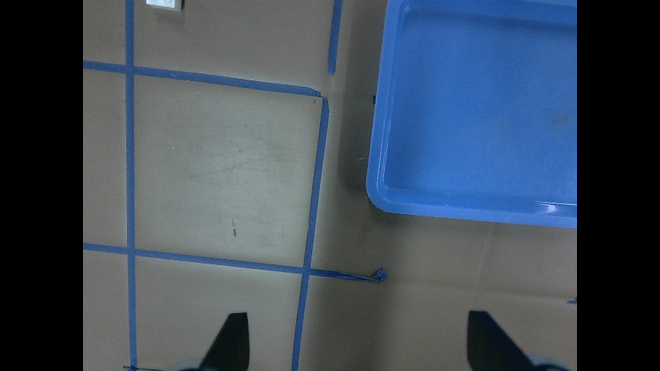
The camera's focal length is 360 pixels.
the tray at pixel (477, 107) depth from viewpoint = 43.9 centimeters
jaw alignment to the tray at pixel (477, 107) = Right by 16.6 centimeters, up by 12.4 centimeters
